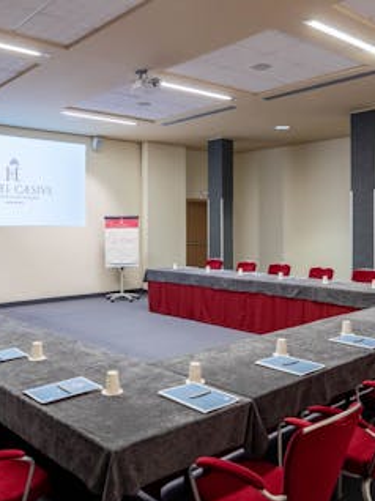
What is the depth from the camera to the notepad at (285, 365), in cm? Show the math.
Opposite edges: (255, 363), (324, 366)
Physical size across the line of sight: about 36.2 cm
Apparent size = sqrt((324 - 255)^2 + (366 - 363)^2) = 69 px
Focal length: about 540 px
Distance = focal length * physical size / apparent size = 540 * 36.2 / 69 = 283.3 cm
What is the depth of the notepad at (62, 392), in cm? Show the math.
Opposite edges: (29, 398), (96, 382)
Physical size across the line of sight: about 30.4 cm
Apparent size = sqrt((96 - 29)^2 + (398 - 382)^2) = 69 px
Distance = focal length * physical size / apparent size = 540 * 30.4 / 69 = 237.9 cm
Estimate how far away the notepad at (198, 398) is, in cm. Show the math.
Opposite edges: (158, 392), (240, 399)
Physical size across the line of sight: about 34.8 cm
Apparent size = sqrt((240 - 158)^2 + (399 - 392)^2) = 82 px
Distance = focal length * physical size / apparent size = 540 * 34.8 / 82 = 229.2 cm
